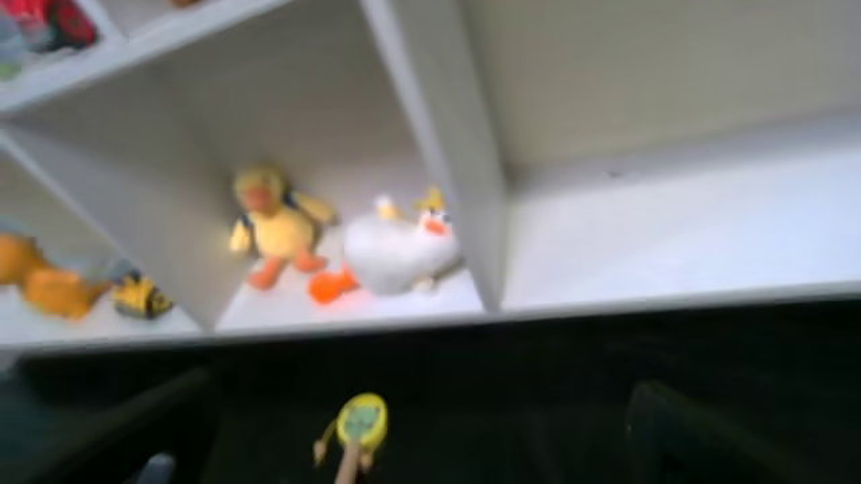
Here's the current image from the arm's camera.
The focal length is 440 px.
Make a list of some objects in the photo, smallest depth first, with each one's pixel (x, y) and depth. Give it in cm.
1. white plush duck: [385, 253], 39.3 cm
2. yellow rattle drum: [361, 425], 43.3 cm
3. yellow plush duck: [280, 221], 50.6 cm
4. yellow black striped toy: [136, 296], 50.8 cm
5. orange plush toy: [54, 291], 56.0 cm

